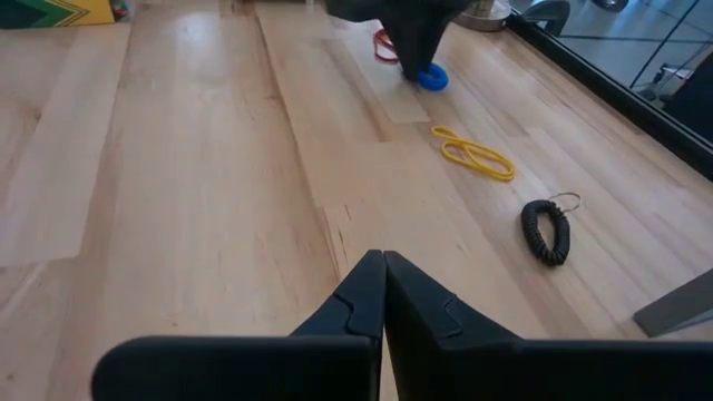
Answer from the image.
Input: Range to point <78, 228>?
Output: Looks like 21.0 centimetres.
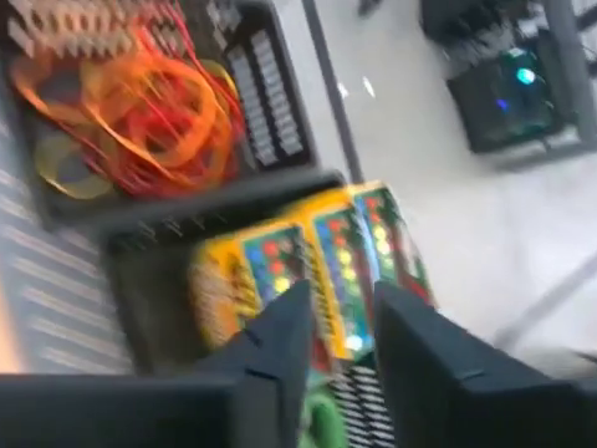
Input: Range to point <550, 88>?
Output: Looks like 191.2 centimetres.
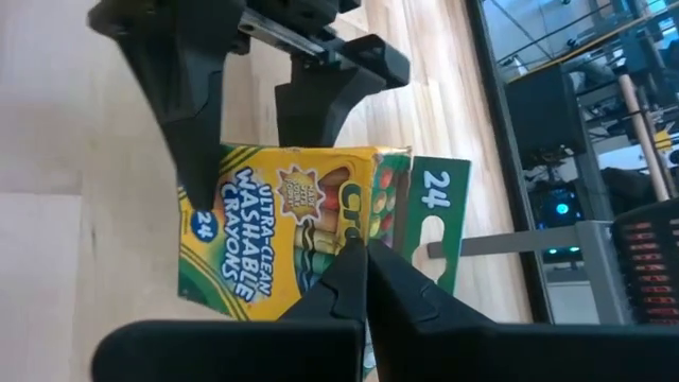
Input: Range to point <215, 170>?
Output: Looks like 12.8 centimetres.
